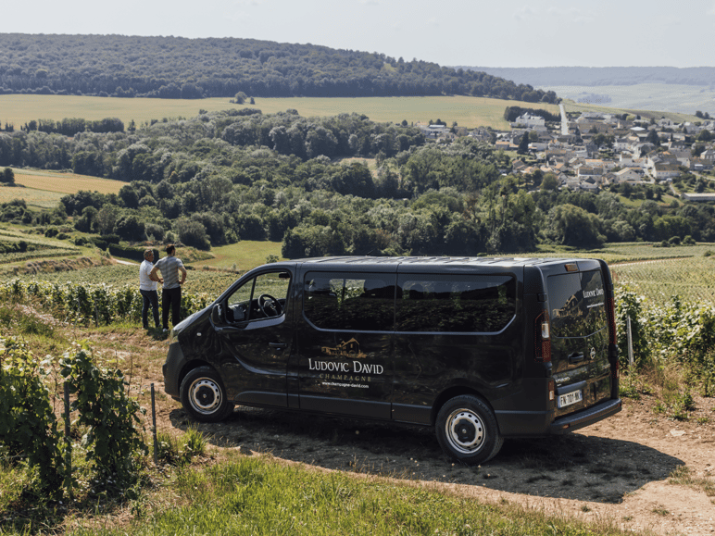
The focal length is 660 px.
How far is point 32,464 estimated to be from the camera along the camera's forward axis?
5299 millimetres

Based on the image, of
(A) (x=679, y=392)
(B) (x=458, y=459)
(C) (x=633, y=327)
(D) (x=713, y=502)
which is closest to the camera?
(D) (x=713, y=502)

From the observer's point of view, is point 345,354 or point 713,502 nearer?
point 713,502

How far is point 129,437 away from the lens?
5.94 m

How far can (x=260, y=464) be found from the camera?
6.41 m

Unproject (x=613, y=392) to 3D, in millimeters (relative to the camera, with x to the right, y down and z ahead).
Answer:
(2994, 1454, 7826)

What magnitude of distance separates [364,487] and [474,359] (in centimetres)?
191

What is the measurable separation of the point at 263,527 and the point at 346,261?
3.84 metres

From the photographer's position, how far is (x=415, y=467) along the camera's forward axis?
7.04 m

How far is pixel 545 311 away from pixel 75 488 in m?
4.68

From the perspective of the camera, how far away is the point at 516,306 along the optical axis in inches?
268

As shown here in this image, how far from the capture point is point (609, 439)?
8058 millimetres

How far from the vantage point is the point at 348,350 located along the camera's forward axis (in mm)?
7660

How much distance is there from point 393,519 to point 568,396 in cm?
279

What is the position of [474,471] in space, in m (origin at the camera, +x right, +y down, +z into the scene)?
(1.22, 2.12, 6.90)

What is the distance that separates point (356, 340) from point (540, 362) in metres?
2.07

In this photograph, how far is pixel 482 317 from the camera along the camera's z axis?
275 inches

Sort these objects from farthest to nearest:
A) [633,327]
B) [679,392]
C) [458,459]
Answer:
[633,327]
[679,392]
[458,459]

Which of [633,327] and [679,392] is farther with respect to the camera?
[633,327]

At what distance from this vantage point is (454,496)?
5.84 m

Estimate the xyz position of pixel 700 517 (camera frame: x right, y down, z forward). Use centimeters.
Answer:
(287, 209, 564)

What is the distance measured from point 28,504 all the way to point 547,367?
4.92m

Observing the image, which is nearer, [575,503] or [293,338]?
[575,503]
